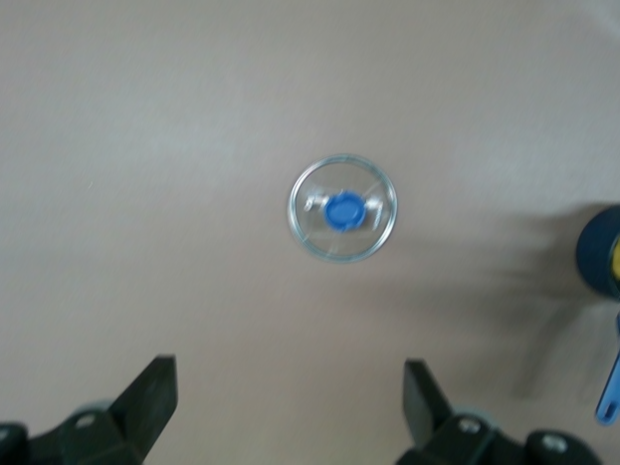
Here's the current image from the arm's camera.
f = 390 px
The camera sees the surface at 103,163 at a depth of 63.2 cm.
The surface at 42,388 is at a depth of 68.3 cm.
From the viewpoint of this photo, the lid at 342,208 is 57.6 cm away.
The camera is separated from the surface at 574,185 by 61.7 cm.
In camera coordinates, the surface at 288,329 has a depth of 65.8 cm.
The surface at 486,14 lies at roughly 58.9 cm from the camera.
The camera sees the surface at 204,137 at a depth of 62.2 cm.
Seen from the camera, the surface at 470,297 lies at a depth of 64.3 cm.
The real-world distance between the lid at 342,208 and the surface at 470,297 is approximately 27.2 cm.
